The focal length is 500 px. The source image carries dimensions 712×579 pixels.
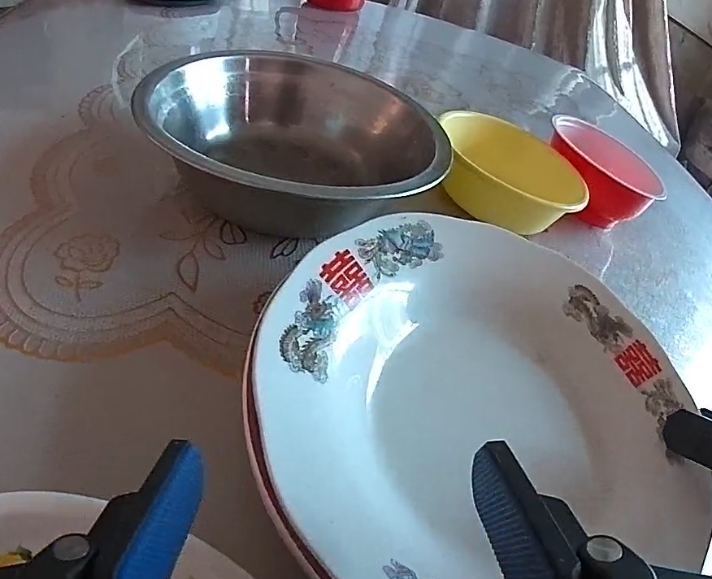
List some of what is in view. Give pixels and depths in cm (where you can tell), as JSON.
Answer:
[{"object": "steel bowl", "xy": [293, 138], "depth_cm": 29.6}, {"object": "yellow bowl", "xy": [513, 171]}, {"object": "red-rimmed plate", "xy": [284, 507], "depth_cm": 11.6}, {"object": "red bowl", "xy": [610, 163]}]

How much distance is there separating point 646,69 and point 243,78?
2.01 meters

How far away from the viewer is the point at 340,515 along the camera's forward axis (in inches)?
4.86

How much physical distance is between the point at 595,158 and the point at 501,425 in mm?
312

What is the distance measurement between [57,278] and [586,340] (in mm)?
245

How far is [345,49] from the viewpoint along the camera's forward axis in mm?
501

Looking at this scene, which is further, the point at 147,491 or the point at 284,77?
the point at 284,77

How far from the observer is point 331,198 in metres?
0.20

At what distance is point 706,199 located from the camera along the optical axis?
56.1 centimetres

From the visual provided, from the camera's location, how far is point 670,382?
0.652 feet

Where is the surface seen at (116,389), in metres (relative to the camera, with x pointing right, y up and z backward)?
(-0.090, -0.037, -0.169)

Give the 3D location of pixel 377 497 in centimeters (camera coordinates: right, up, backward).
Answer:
(0.7, -6.6, -14.9)

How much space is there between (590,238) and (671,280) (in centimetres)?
8.8

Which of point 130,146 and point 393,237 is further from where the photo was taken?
point 130,146

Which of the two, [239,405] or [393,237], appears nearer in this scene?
[239,405]

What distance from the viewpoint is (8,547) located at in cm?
10.0

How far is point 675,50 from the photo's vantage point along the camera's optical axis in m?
1.91

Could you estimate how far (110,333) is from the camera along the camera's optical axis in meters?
0.18
